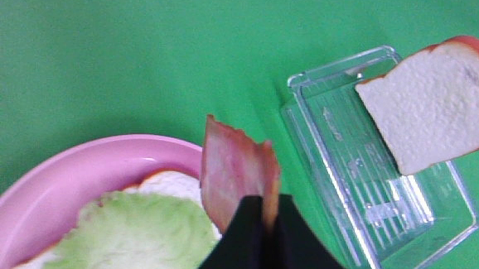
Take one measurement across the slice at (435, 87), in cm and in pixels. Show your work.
Physical size ≈ 9.7 cm
Opposite edges: (418, 52), (468, 152)
Size in pixels = sqrt((468 - 418)^2 + (152 - 52)^2) = 112 px
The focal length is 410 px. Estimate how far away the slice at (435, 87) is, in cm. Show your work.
Distance = focal length * physical size / size in pixels = 410 * 9.7 / 112 = 35.5 cm
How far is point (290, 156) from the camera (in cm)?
38.2
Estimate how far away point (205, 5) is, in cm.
39.6
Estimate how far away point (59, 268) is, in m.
0.26
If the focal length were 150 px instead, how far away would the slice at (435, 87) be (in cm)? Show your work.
Distance = focal length * physical size / size in pixels = 150 * 9.7 / 112 = 13.0 cm
